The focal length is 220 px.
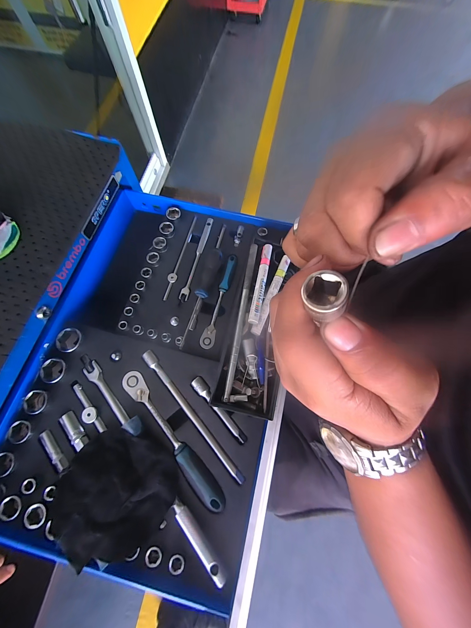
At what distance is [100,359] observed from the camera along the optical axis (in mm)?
378

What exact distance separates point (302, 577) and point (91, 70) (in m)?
2.99

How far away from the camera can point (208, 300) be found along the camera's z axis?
0.42 metres

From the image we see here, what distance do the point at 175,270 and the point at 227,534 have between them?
1.374ft

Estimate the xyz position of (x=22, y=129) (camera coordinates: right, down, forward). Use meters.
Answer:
(-0.394, -0.342, 0.412)

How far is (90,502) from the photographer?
30.0cm

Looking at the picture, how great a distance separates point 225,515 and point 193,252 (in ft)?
1.41

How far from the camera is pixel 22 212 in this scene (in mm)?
367

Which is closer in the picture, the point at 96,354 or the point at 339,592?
the point at 96,354

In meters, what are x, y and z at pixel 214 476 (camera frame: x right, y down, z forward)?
(-0.030, 0.239, 0.328)

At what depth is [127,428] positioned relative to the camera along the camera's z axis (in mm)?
331

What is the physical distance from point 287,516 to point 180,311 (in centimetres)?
37.5

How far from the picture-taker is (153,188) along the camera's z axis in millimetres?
1548

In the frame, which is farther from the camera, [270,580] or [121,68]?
[121,68]

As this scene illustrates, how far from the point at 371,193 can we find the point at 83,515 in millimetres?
457

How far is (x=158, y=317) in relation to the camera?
0.40 metres

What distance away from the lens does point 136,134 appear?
185.6 centimetres

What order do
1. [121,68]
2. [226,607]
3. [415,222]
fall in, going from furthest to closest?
[121,68]
[226,607]
[415,222]

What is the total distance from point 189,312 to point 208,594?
1.257ft

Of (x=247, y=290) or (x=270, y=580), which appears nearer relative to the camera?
(x=247, y=290)

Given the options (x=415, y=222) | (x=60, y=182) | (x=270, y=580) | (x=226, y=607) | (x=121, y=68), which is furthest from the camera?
(x=121, y=68)

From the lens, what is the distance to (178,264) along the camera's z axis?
0.43 m

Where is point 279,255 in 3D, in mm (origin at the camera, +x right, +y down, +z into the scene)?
(76, -103, 388)
